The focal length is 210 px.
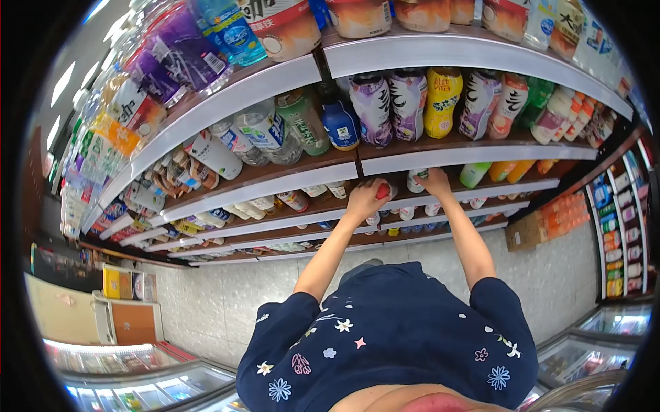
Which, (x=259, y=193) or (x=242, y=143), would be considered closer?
(x=242, y=143)

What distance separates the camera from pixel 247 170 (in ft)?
1.681

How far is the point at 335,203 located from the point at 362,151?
391 mm

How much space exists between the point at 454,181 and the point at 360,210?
0.498 m

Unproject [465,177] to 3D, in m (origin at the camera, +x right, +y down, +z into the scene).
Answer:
(0.417, -0.146, 0.618)

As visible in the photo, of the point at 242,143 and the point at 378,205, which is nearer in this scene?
the point at 242,143

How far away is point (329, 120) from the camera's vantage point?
1.185 feet

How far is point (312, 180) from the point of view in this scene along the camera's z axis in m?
0.611

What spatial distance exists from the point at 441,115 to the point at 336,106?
0.200 meters

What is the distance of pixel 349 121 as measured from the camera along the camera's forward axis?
1.187 ft

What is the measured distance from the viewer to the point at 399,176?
0.696m

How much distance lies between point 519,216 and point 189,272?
348.9 cm

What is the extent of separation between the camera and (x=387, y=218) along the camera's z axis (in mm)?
1036

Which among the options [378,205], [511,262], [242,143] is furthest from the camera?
[511,262]

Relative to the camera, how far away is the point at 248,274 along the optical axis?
72.24 inches

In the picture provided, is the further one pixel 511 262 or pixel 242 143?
pixel 511 262

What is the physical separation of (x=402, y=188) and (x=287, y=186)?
0.385 meters

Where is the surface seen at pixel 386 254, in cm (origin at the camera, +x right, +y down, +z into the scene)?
(33.0, 25.9, 152.8)

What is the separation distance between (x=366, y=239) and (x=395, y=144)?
982 millimetres

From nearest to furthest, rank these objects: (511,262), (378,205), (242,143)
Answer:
(242,143) → (378,205) → (511,262)

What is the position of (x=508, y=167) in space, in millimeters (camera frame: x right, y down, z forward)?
(561, -176, 531)

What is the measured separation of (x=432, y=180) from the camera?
52.3 cm

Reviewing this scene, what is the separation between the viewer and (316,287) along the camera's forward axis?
0.423 m
